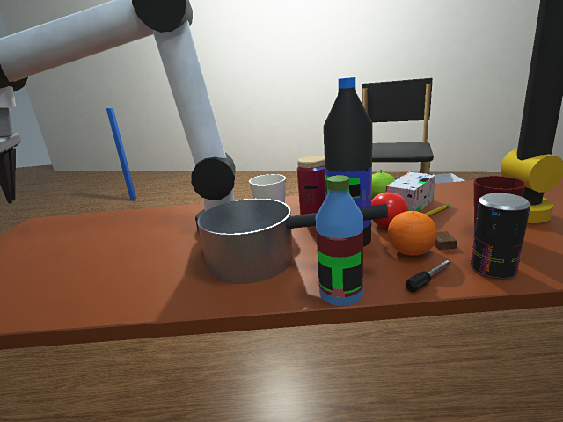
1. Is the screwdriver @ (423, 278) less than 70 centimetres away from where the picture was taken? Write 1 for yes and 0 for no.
1
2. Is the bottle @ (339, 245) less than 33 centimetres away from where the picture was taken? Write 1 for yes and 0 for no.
0
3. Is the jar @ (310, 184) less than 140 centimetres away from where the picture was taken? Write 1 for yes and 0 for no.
1
